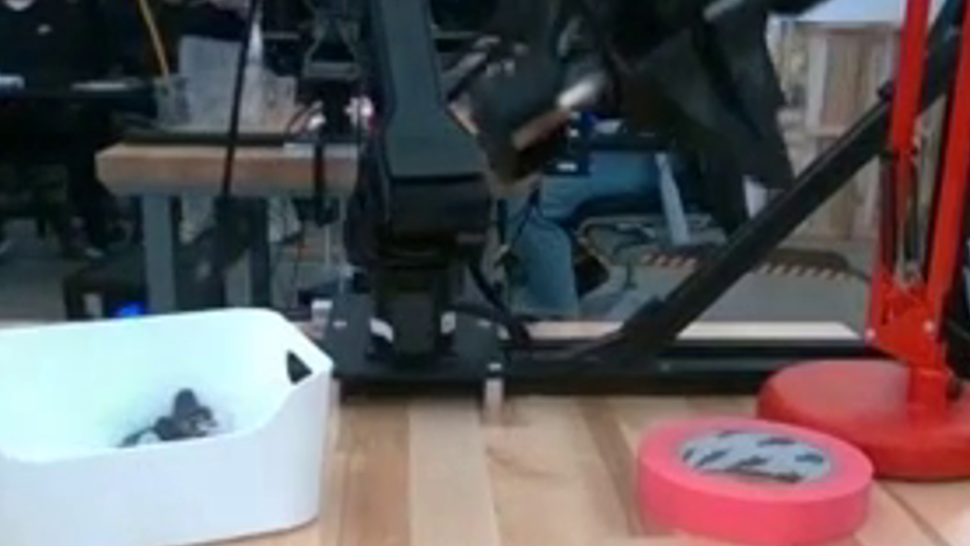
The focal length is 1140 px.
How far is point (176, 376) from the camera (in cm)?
65.0
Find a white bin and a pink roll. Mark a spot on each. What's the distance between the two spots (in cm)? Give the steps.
White bin: at (54, 498), depth ≈ 51.0 cm
Pink roll: at (761, 484), depth ≈ 56.5 cm
Gap across the image ≈ 33.4 cm
Depth gap = 56.5 - 51.0 = 5.5 cm
Total distance = sqrt(gap across the image^2 + depth gap^2) = sqrt(33.4^2 + 5.5^2) = 33.8 cm
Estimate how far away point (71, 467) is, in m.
0.507
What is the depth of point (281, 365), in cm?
63.2
